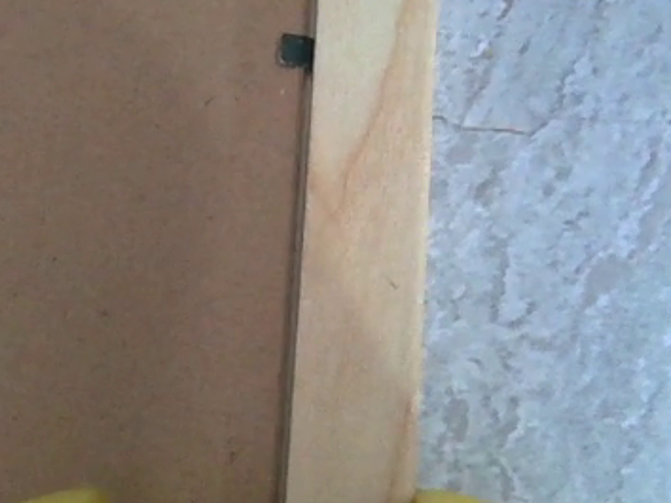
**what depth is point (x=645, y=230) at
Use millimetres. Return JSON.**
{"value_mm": 107}

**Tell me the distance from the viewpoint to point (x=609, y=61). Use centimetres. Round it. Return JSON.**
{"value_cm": 11}

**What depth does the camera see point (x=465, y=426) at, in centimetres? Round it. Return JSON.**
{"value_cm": 10}

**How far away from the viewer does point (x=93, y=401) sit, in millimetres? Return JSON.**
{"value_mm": 99}

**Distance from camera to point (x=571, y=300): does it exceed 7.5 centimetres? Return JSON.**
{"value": true}

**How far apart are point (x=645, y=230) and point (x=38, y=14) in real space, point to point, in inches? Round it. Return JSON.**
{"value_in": 4}

